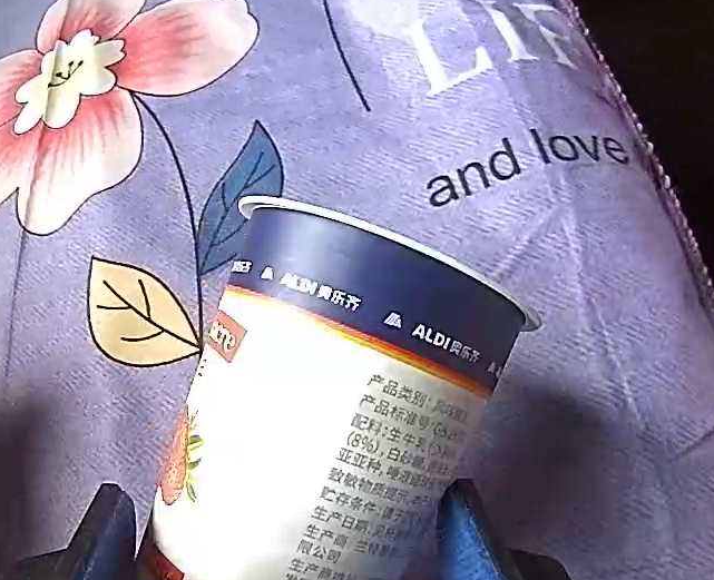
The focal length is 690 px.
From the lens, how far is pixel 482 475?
0.160m

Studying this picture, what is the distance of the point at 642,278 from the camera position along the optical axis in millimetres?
174

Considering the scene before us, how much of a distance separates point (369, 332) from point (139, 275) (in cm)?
13.8

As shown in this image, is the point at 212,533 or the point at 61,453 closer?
the point at 212,533

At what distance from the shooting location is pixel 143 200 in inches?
9.04

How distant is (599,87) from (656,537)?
0.487 feet

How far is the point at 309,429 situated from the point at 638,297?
0.112m

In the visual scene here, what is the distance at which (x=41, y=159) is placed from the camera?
259 mm

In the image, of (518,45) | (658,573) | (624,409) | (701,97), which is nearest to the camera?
(658,573)

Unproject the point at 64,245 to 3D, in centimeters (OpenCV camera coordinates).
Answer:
(-10.5, -1.7, 23.0)

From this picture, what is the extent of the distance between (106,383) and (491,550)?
0.141 metres

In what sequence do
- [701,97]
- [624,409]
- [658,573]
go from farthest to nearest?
[701,97]
[624,409]
[658,573]

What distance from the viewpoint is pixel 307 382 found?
0.318ft

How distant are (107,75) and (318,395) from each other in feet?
0.756

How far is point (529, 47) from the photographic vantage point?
0.217 metres

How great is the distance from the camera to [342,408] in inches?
3.79

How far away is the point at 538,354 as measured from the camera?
0.564 ft

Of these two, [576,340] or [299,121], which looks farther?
[299,121]

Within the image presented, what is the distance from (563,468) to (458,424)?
2.53 inches

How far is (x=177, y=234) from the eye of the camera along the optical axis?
220 mm

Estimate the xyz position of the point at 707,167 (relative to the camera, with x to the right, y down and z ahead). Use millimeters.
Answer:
(446, -158, 779)

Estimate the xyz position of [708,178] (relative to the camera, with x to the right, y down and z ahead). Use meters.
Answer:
(0.442, -0.142, 0.771)
